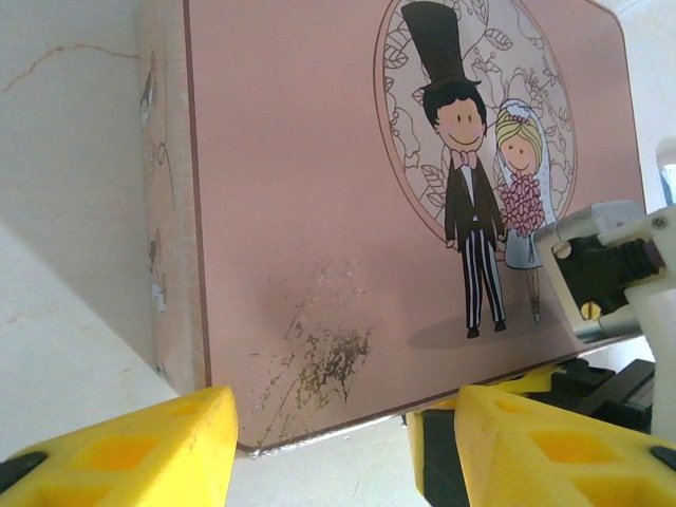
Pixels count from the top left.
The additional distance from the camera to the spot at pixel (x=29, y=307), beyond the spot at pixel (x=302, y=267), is 3.5 centimeters.
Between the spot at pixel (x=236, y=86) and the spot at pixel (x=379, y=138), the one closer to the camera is the spot at pixel (x=236, y=86).
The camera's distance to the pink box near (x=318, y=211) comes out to 11.6 centimeters.
